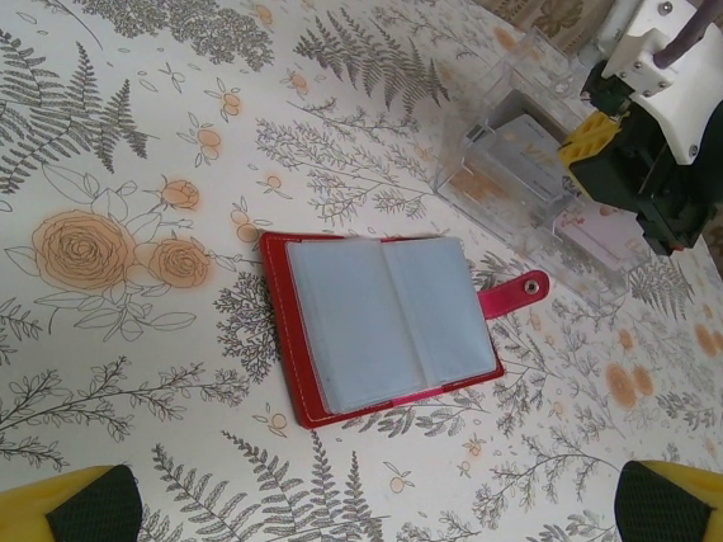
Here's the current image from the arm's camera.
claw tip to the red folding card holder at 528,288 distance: 27.3 centimetres.
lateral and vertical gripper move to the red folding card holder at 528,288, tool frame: Right: 10.8 centimetres; down: 6.6 centimetres.
